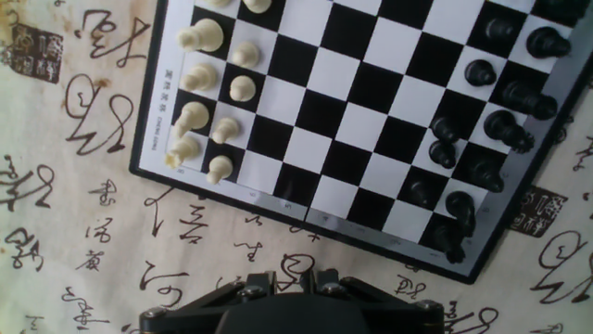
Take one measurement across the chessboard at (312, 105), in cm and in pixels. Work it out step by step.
Physical size: about 22.2 cm
Opposite edges: (146, 77), (550, 146)
Apparent size = sqrt((550 - 146)^2 + (146 - 77)^2) = 410 px
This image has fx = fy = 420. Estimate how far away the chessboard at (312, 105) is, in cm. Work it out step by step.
Distance from the camera = focal length * physical size / apparent size = 420 * 22.2 / 410 = 22.7 cm
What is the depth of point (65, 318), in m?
0.315
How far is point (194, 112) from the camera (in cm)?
22.4
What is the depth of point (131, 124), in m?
0.257
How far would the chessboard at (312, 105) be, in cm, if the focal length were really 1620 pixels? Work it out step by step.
Distance from the camera = focal length * physical size / apparent size = 1620 * 22.2 / 410 = 87.7 cm
